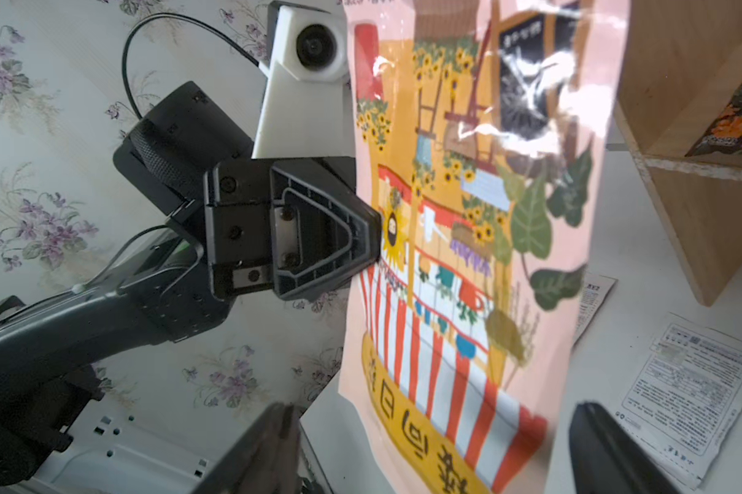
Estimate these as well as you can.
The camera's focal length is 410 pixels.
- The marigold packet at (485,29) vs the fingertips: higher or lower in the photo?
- higher
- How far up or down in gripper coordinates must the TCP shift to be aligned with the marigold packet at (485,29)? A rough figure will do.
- up: 3 in
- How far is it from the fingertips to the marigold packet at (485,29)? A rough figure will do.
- 3 in
